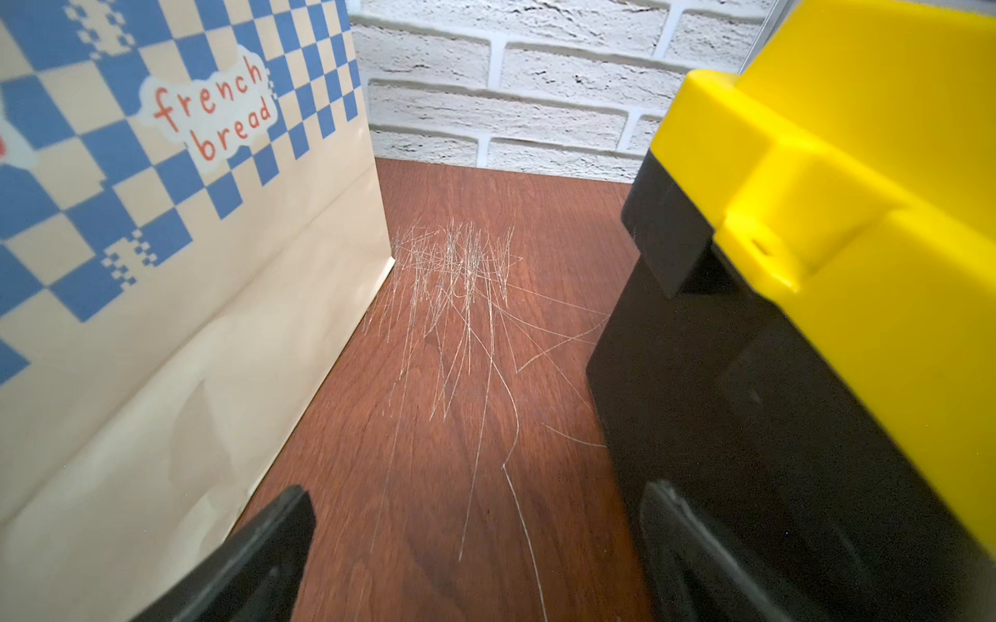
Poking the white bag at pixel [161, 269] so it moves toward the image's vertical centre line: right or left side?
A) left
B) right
A)

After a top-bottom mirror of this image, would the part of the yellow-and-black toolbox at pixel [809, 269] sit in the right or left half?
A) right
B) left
A)

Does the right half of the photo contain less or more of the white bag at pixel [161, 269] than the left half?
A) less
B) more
A)

